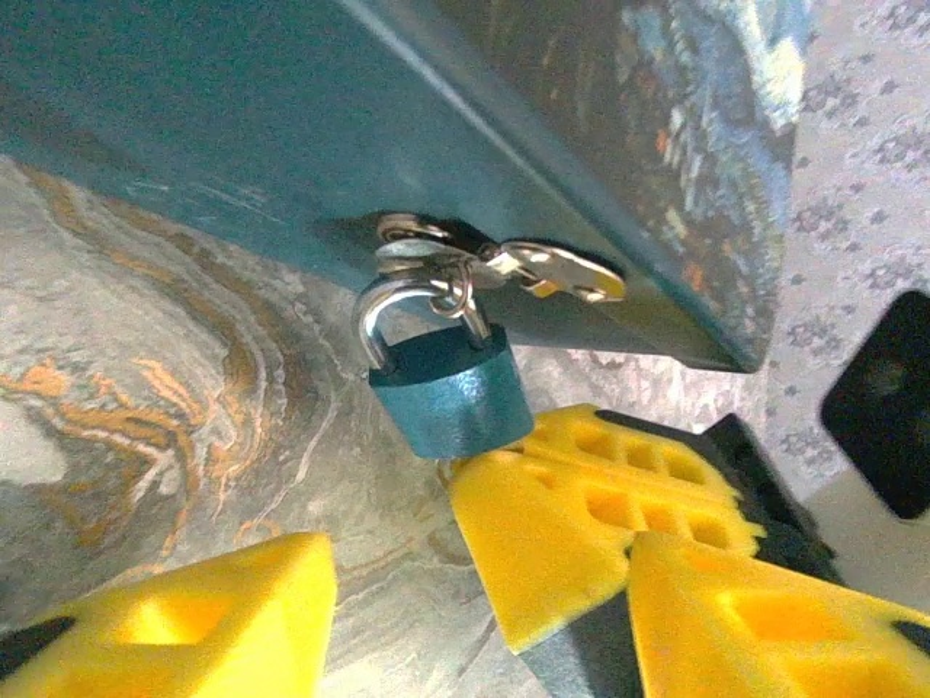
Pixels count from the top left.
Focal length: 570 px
### How would the gripper need to translate, in its own coordinates, for its tips to touch the padlock at (448,393)?
0.4 centimetres to the left / 2.5 centimetres up / 1.0 centimetres forward

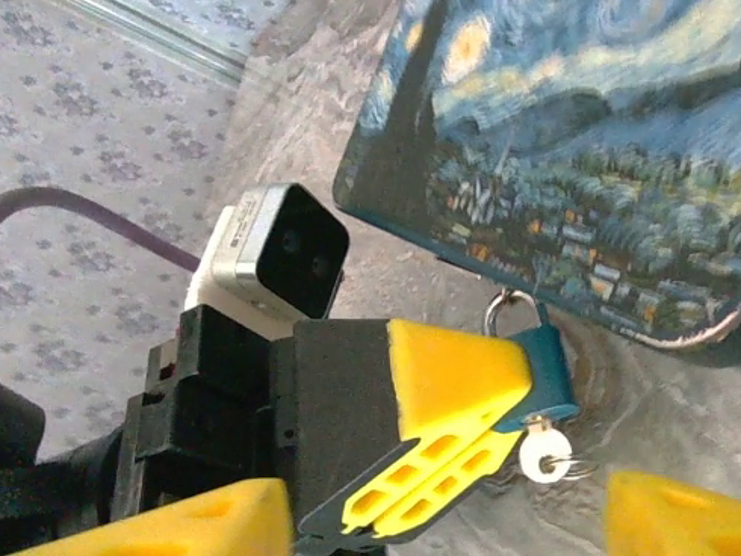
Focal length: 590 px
### How would the gripper need to translate, in its own coordinates, for its tips to touch the painted tin at (635,115)?
3.7 centimetres to the right / 5.1 centimetres up / 5.0 centimetres forward

